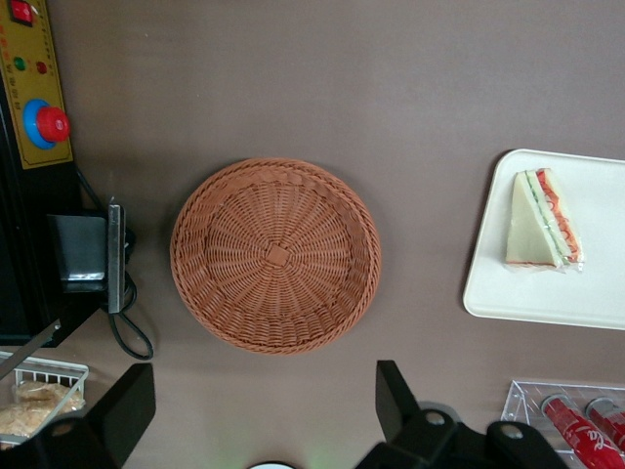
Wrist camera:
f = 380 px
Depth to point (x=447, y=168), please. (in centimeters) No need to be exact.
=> 54 cm
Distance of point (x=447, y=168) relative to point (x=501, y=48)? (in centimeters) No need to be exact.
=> 17 cm
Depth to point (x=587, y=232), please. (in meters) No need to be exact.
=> 0.58 m
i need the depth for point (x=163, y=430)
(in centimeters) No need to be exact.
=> 69 cm
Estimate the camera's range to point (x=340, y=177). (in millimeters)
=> 545 mm
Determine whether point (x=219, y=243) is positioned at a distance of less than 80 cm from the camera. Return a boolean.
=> true
